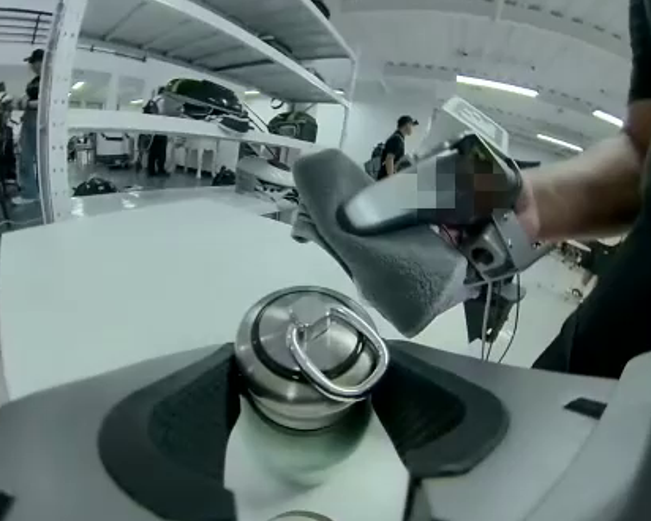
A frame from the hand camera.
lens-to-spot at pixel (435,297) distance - 12.6 cm.
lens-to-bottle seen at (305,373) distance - 5.8 cm.
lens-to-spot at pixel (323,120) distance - 481.1 cm.
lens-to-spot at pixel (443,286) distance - 12.6 cm.
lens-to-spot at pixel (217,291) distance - 31.3 cm.
